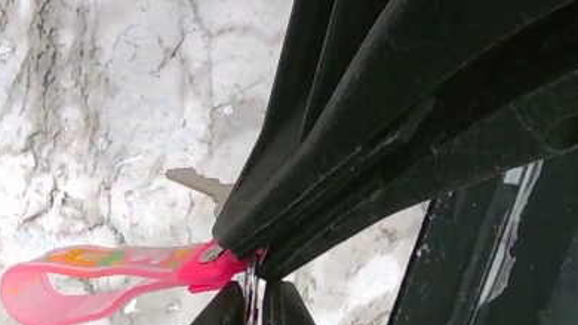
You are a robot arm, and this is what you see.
range to the pink elongated key tag from gripper tips (centimetres) = 8.2
